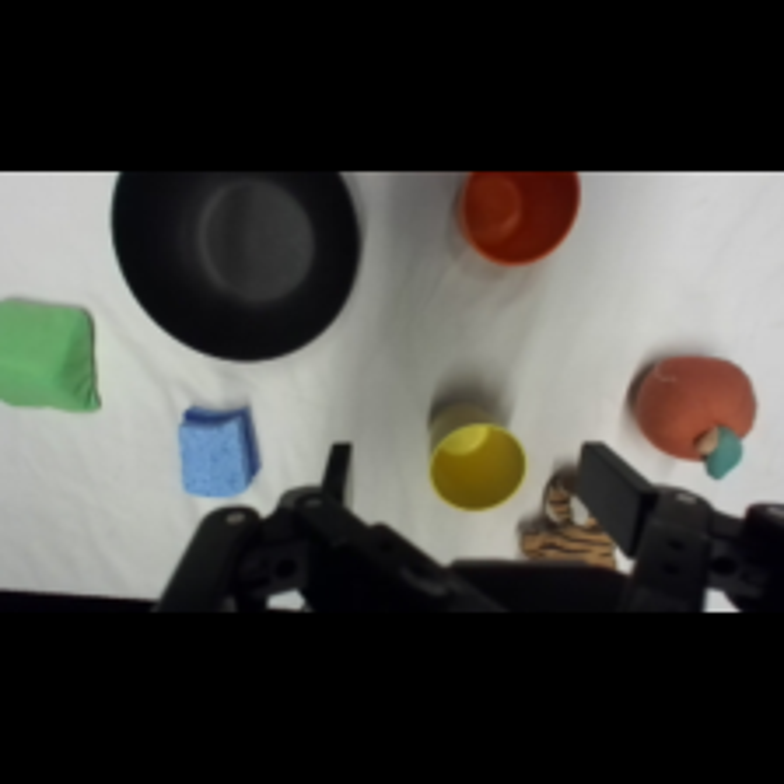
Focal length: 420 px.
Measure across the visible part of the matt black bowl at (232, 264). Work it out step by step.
Actual span ≈ 16.6 cm
Opposite edges: (124, 266), (355, 266)
Span in the image = 355 - 124 = 231 px
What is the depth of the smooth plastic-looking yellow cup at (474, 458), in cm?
38.8
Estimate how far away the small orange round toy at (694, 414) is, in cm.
35.0
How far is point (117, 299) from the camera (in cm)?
37.1
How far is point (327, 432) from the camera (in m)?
0.417
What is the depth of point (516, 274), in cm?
37.3
